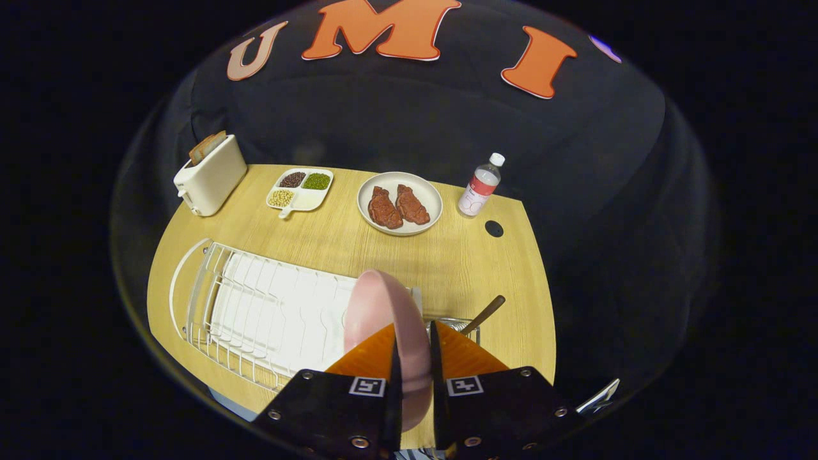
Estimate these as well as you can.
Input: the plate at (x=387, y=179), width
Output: 18.8 centimeters
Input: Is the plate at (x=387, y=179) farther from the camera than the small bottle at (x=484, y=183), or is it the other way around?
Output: the plate
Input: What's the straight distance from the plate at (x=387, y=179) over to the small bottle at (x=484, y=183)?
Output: 23.3 centimeters
